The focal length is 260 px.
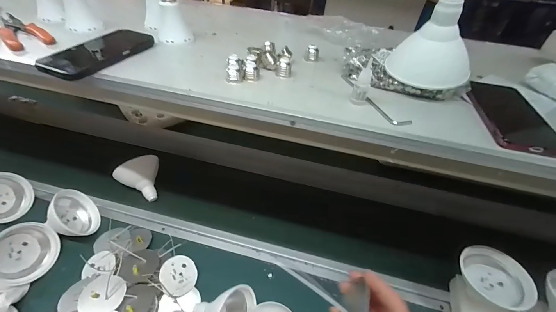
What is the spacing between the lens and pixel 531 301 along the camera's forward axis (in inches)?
17.01

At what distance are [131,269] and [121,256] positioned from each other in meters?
0.038

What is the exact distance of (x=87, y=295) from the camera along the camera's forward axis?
483 millimetres

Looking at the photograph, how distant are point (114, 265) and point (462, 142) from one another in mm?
643

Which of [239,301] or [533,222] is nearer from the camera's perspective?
[239,301]

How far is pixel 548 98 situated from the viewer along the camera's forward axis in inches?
16.18

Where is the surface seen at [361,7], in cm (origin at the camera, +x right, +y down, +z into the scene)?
(63.0, -111.7, 195.2)

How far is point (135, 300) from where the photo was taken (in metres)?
0.489

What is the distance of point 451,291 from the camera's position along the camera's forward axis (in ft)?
1.828

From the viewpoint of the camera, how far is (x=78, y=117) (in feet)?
2.768

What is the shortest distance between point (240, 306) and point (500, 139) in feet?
1.655

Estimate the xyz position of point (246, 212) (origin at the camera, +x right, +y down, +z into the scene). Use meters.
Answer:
(-0.085, 0.151, 0.690)

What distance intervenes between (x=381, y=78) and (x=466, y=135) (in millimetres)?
141

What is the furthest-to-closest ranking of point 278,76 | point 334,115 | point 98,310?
point 98,310
point 278,76
point 334,115

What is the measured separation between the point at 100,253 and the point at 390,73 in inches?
26.10

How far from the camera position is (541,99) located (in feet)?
1.345

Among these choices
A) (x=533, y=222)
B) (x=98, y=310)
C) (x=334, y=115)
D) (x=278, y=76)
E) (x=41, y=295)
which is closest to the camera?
(x=334, y=115)

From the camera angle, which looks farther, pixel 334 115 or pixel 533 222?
pixel 533 222

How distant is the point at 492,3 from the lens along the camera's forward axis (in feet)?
5.864

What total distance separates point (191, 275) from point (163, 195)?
0.811 feet

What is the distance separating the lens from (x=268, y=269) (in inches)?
22.61

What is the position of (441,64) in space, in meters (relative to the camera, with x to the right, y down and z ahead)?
(0.229, -0.129, 0.364)
